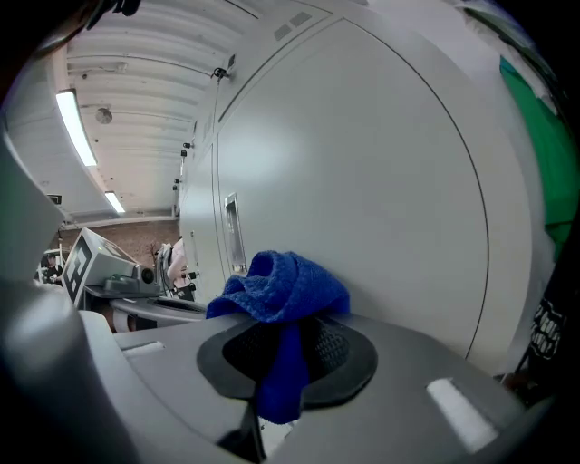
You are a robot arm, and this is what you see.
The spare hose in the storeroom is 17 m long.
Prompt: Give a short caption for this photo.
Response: Gripper holding a cloth by a pale cabinet

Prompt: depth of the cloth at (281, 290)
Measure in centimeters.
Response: Around 7.2cm.

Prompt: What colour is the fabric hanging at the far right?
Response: Green

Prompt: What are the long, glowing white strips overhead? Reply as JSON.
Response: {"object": "ceiling lights"}

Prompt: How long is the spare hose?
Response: 17 m

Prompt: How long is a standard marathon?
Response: About 42.2 km

